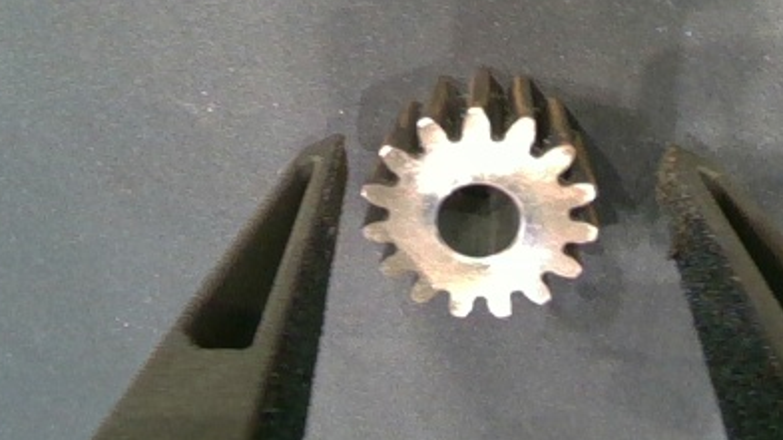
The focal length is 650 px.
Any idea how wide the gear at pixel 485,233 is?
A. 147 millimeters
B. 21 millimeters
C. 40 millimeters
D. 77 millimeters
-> C
